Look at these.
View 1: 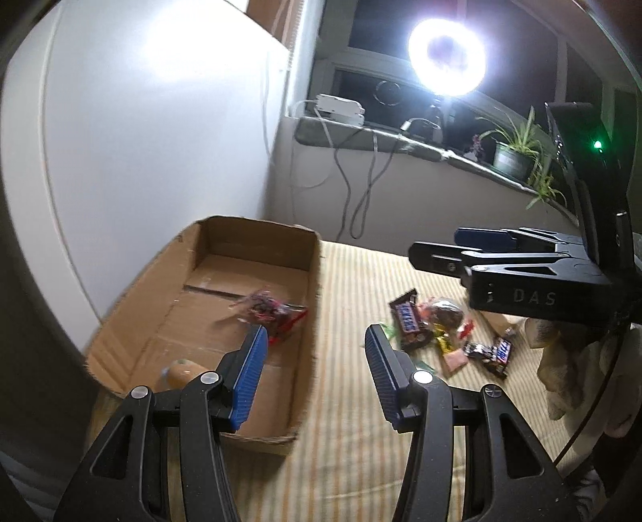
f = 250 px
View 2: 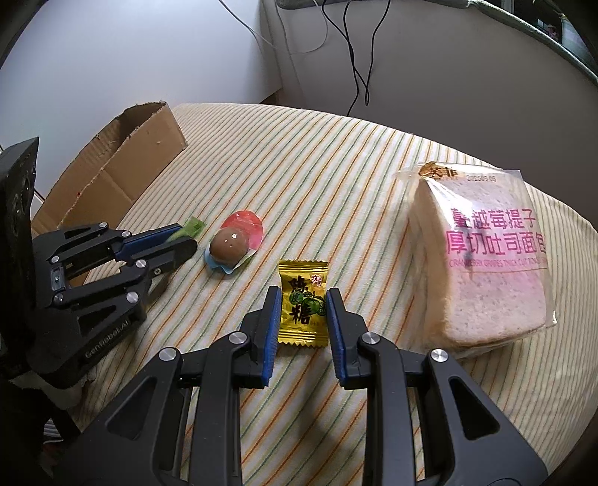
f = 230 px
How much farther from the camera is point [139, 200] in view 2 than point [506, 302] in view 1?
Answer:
12.0 cm
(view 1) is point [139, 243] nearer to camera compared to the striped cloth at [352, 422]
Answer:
no
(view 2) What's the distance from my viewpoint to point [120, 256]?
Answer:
roughly 12.4 cm
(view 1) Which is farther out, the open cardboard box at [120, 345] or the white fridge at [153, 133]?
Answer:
the white fridge
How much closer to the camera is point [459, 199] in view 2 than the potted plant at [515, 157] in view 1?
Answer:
45.4 cm
